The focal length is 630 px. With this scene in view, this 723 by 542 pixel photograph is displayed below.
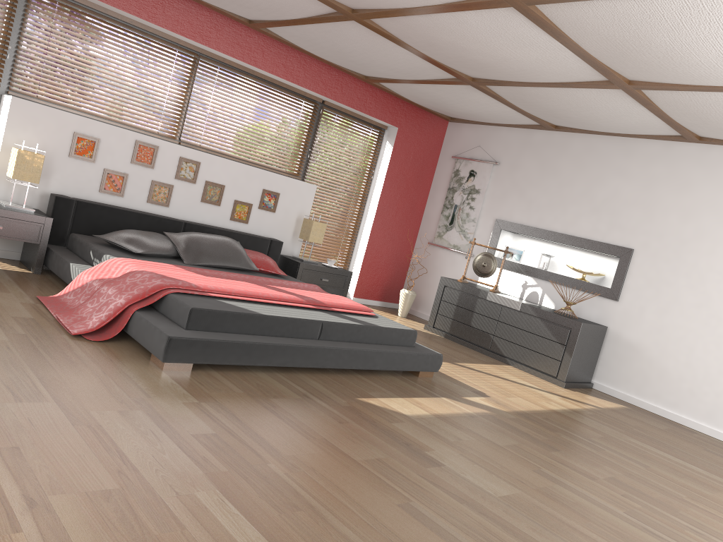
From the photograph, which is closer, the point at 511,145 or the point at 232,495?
the point at 232,495

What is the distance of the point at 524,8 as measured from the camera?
3.50 metres

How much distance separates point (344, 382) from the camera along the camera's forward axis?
3860 mm

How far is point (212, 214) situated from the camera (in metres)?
5.83

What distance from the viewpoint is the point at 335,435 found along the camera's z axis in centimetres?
292

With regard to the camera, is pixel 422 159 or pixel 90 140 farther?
pixel 422 159

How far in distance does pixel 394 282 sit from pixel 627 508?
16.4ft

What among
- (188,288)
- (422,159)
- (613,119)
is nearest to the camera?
(188,288)

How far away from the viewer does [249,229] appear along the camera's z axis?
6.13m

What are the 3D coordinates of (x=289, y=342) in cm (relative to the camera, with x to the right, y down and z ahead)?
(-42, 42, 368)

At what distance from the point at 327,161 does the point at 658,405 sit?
4.11 m

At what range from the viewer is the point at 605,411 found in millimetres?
5071

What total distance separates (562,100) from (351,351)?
2785 millimetres

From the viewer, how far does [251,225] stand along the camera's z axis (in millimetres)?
6136

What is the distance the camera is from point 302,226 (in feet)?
20.9

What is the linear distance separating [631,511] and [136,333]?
264cm

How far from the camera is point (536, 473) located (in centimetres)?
313

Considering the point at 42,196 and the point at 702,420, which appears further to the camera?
the point at 702,420

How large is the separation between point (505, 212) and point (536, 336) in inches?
66.1

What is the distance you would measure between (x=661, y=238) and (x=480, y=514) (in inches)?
163

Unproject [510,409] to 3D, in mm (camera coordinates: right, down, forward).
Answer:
(1016, 948, 4280)

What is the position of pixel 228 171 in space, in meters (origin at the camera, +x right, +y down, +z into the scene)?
(-1.24, -0.93, 5.83)

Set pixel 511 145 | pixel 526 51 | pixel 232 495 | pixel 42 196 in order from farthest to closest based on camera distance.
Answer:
1. pixel 511 145
2. pixel 42 196
3. pixel 526 51
4. pixel 232 495
